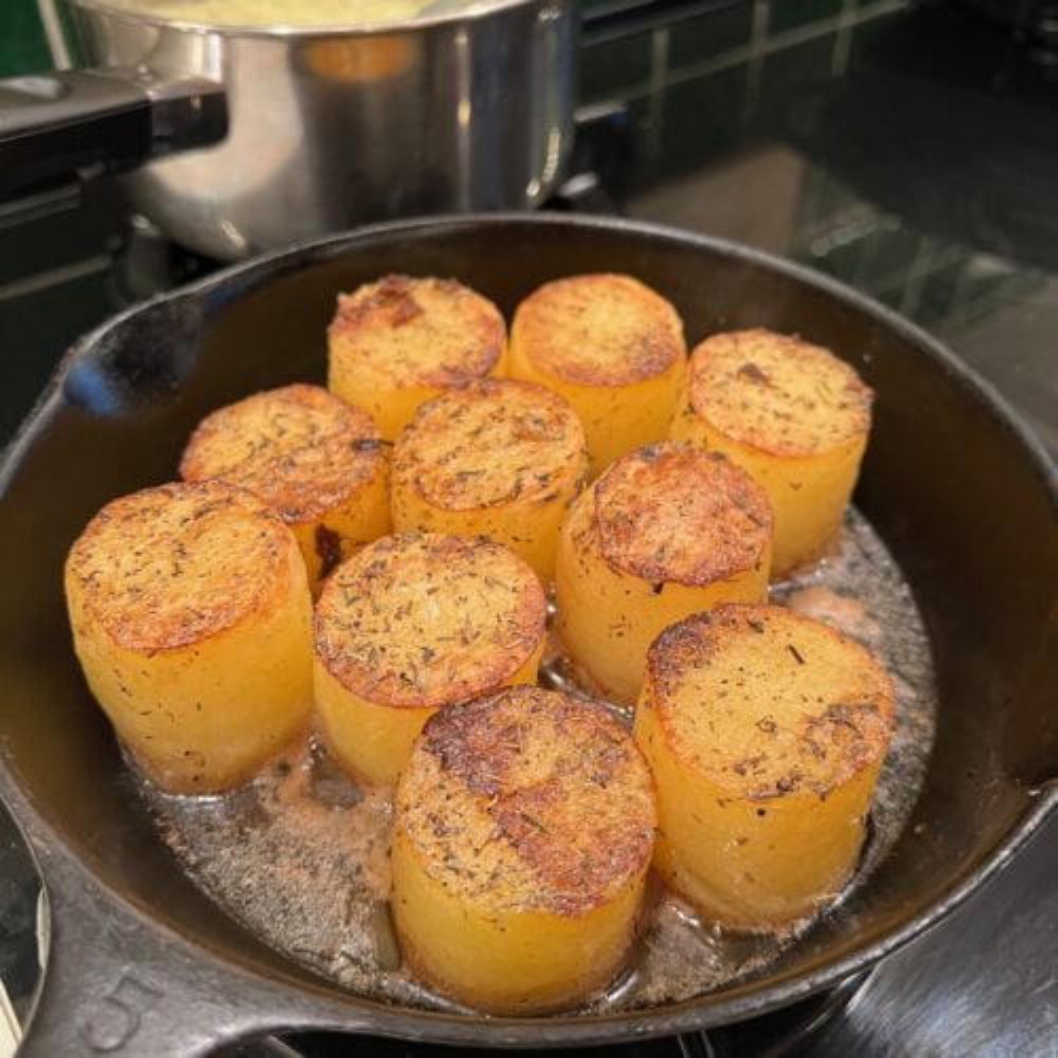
**Give me the range from the camera to the potato cylinder at x=519, y=849. Report lengths in mm.**
270 millimetres

**How far would I have to move to get from the potato cylinder at x=519, y=849 to point x=436, y=728 in a straight line, in mm?**
27 millimetres

**Distance of point x=290, y=631 from the lens, in mm?**
310 millimetres

